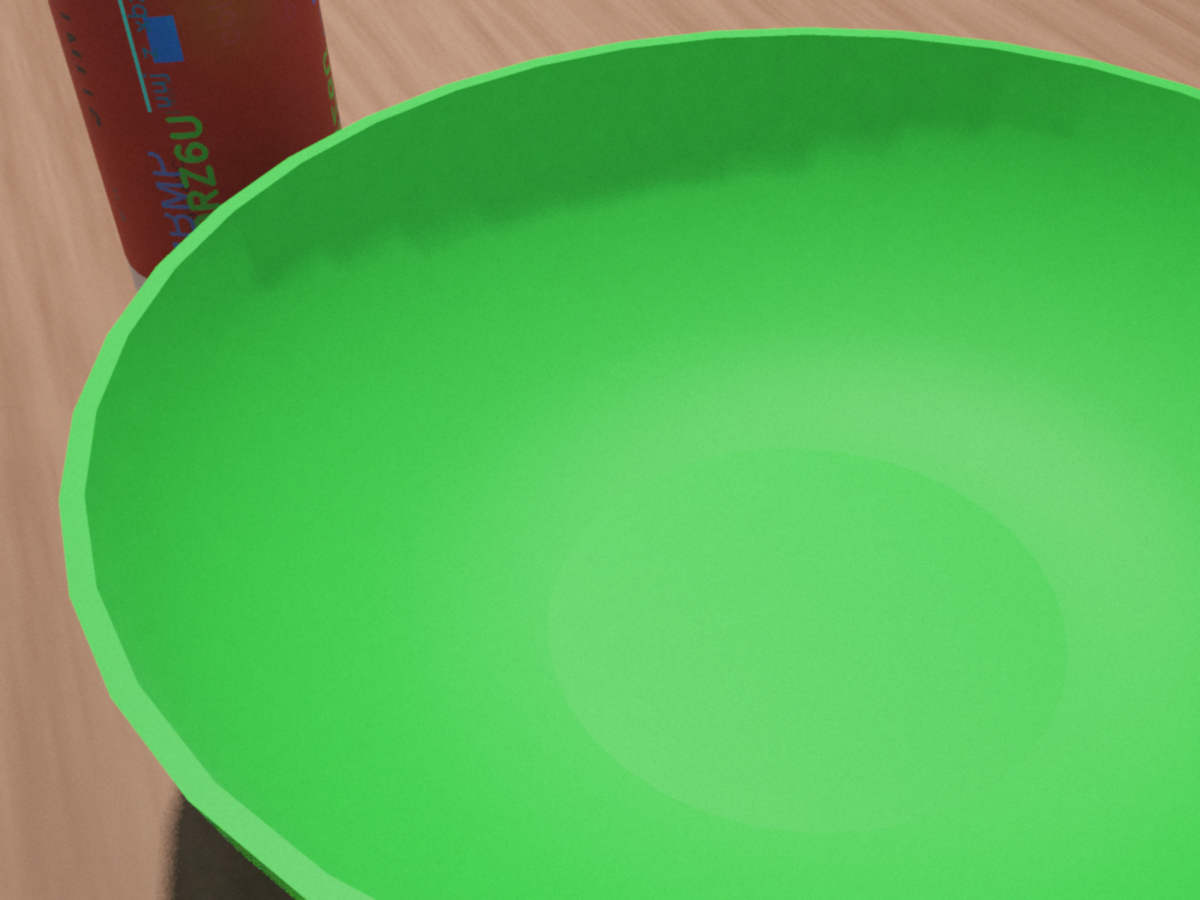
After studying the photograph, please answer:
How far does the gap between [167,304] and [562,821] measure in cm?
9.3

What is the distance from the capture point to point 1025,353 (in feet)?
0.834

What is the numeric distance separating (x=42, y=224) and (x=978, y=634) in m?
0.230

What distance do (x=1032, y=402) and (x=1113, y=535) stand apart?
0.099 feet

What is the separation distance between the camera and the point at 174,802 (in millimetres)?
206

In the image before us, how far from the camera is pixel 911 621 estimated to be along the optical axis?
8.71 inches

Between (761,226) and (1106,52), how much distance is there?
15.6 centimetres

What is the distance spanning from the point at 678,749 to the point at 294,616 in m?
0.058

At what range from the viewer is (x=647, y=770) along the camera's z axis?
202 mm

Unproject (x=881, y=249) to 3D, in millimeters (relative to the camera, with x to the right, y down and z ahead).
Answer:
(52, -37, 267)

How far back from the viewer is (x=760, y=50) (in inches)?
10.32

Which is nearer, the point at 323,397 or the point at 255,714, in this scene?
the point at 255,714

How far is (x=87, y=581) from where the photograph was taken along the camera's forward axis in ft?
0.532

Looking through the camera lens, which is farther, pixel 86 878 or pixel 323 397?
pixel 323 397

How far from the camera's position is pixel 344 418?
234 millimetres

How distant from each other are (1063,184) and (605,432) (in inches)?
3.63

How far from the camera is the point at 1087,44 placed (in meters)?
0.376

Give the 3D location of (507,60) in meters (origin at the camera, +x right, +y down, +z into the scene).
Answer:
(-0.025, -0.104, 0.383)

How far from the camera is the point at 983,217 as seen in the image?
261mm

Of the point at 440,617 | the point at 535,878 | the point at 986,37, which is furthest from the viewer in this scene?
the point at 986,37

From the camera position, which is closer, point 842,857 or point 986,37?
point 842,857

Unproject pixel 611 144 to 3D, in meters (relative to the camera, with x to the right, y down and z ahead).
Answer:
(0.002, -0.056, 0.265)

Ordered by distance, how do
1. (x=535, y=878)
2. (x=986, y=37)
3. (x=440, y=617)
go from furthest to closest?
1. (x=986, y=37)
2. (x=440, y=617)
3. (x=535, y=878)
